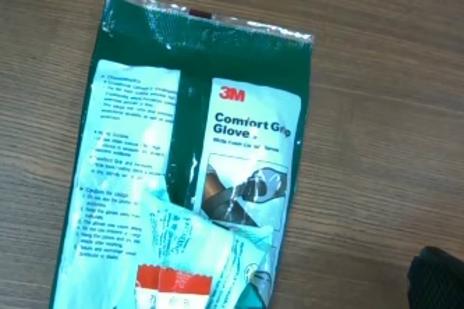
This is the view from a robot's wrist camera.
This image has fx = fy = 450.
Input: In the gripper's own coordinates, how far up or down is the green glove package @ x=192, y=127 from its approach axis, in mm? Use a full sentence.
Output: The TCP, moving up or down in gripper coordinates to center on the green glove package @ x=192, y=127, needs to go 53 millimetres down.
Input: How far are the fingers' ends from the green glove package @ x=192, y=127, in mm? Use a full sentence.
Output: The green glove package lies roughly 176 millimetres from the fingertips.
